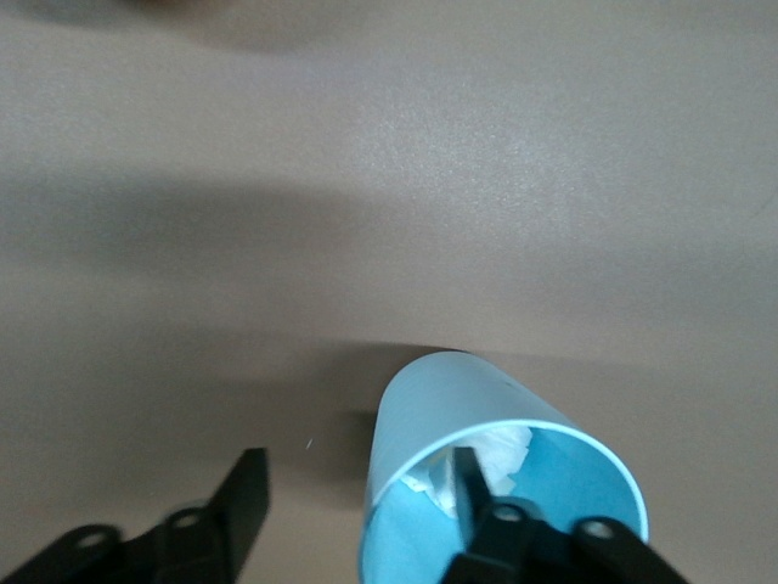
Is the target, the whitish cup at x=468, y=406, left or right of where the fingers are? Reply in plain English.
Right, as far as I can tell.
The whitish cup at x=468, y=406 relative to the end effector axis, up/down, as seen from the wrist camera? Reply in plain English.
That's 1.3in up, gripper frame.
